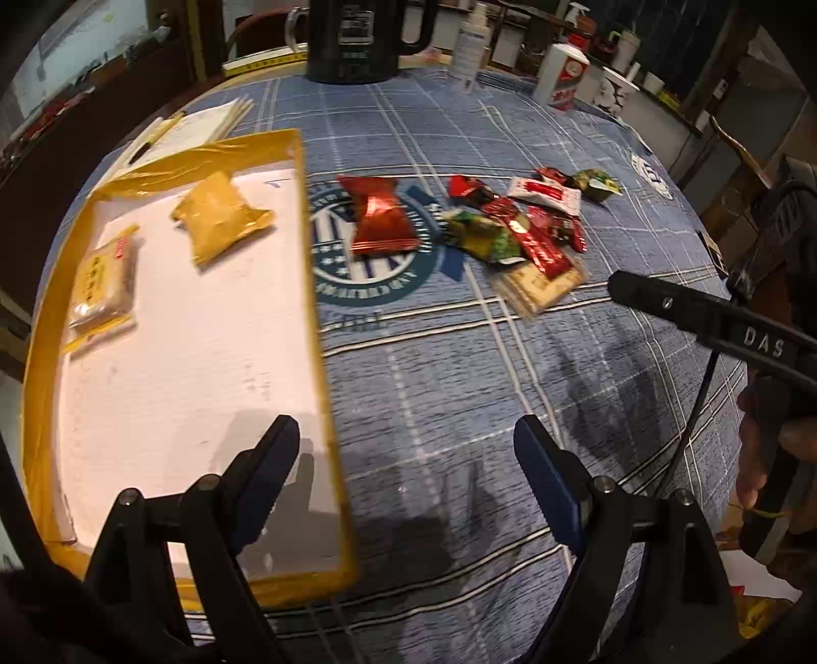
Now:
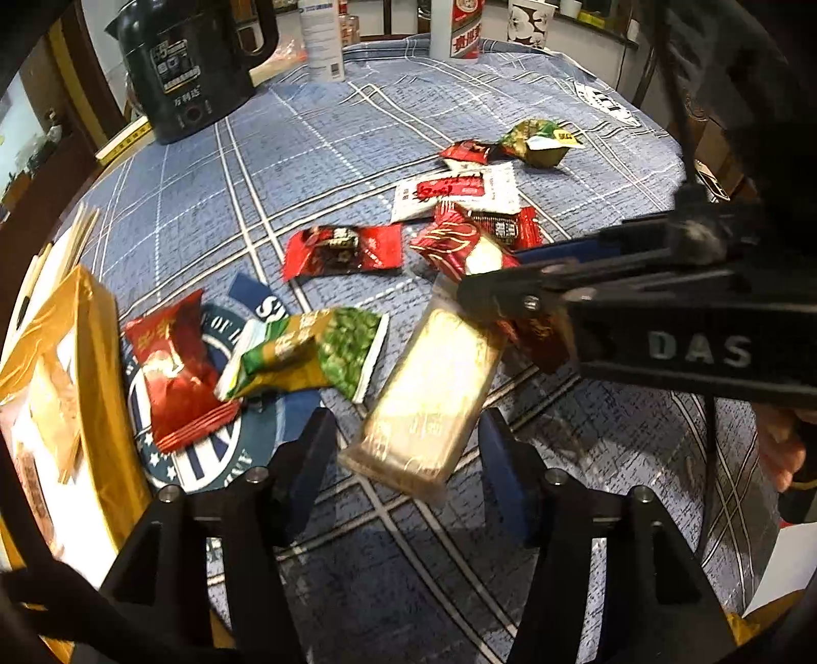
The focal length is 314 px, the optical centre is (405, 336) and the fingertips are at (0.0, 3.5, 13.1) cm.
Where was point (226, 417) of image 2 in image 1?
[408, 247]
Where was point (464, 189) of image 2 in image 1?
[552, 194]
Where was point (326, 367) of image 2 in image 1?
[497, 241]
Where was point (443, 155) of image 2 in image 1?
[539, 172]
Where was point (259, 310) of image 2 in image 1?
[428, 207]
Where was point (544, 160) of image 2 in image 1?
[595, 196]
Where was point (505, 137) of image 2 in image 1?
[575, 174]
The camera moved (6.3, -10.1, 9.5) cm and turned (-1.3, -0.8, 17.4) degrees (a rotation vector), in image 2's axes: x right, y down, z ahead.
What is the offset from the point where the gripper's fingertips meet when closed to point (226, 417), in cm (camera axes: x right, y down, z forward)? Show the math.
Same point in image 1: (408, 247)
Lens distortion: too large to triangulate
Estimated depth: about 11.8 cm
Right of the camera: about -7.8 cm
Down from the camera: about 3.5 cm
Offset = (right, down, depth) - fingertips = (-7.8, 3.5, 11.8) - (0.0, 3.5, 13.1) = (-7.8, 0.0, -1.3) cm
Between the fingers? no
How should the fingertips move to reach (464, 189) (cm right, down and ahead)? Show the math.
Same point in image 1: (552, 194)
Lens distortion: too large to triangulate
Estimated depth: about 15.7 cm
Right of the camera: about 3.2 cm
Down from the camera: about -8.1 cm
Offset = (right, down, depth) - fingertips = (3.2, -8.1, 15.7) - (0.0, 3.5, 13.1) = (3.2, -11.6, 2.6) cm
Between the fingers? no
